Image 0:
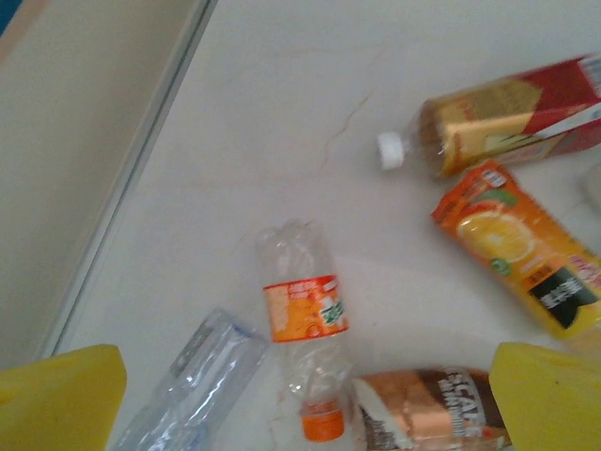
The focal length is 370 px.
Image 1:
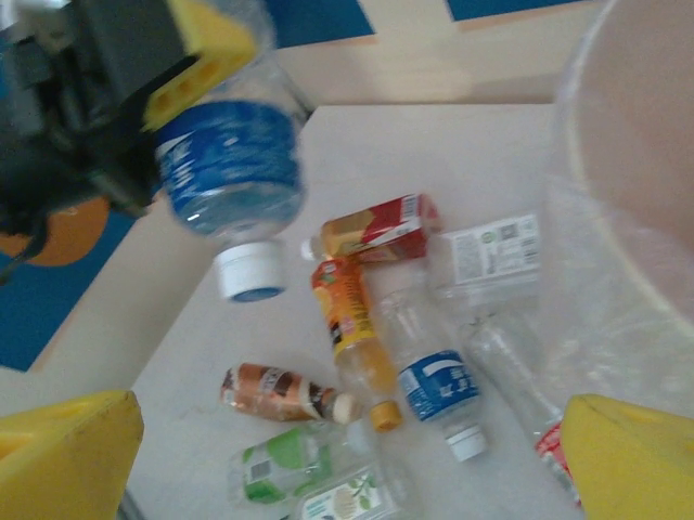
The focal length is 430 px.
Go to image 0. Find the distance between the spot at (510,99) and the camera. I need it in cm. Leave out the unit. 27.5
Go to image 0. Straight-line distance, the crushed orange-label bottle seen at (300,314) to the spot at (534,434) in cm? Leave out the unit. 18.5
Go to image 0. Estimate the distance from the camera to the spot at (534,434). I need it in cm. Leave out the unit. 7.8
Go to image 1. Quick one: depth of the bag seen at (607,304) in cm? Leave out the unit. 11.2
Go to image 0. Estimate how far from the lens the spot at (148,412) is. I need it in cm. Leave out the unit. 30.0
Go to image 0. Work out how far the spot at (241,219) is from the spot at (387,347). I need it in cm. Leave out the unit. 16.9
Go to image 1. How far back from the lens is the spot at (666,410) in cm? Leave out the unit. 10.1
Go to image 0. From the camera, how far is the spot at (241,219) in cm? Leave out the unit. 34.5
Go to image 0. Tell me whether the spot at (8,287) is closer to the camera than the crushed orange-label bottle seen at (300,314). No
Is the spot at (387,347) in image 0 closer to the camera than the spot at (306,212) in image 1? Yes
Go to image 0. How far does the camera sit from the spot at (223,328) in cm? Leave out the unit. 30.5
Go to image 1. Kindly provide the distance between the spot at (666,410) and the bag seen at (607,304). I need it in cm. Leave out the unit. 2.8
